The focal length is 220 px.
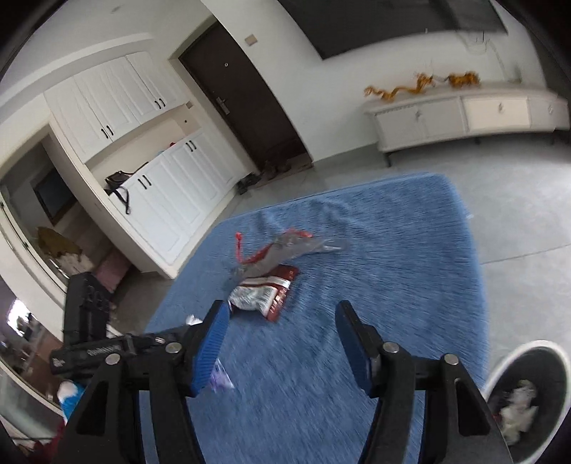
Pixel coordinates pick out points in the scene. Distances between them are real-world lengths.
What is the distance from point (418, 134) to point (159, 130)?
2.458 m

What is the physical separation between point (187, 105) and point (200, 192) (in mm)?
1117

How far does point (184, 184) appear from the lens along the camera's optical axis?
1.928 m

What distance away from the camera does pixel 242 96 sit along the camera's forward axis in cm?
197.1

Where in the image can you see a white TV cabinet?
[464, 114]

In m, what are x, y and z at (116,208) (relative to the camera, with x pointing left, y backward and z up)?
(1.305, -1.359, 0.314)

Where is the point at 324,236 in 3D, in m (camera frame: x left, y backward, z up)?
(-0.065, -0.330, 0.018)

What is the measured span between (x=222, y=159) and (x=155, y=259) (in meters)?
1.400

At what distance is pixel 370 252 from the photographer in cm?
26.1

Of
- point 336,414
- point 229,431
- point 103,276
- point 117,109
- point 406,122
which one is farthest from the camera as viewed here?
point 103,276

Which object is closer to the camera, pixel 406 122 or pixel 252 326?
pixel 252 326

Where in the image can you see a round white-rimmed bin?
(528, 396)

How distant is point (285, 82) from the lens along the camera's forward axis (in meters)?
1.266

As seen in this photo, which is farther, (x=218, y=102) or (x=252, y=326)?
(x=218, y=102)

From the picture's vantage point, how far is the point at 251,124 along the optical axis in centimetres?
221.1

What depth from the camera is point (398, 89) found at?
3.139ft

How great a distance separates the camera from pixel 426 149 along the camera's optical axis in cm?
112.5

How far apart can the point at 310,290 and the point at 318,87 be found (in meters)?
1.519

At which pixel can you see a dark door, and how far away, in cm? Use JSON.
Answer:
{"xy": [243, 93], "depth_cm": 193.4}

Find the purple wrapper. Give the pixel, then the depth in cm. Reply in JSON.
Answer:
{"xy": [220, 378], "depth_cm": 22.4}

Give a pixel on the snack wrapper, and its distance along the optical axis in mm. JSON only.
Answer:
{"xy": [261, 294], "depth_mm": 272}

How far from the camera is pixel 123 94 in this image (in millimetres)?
1309
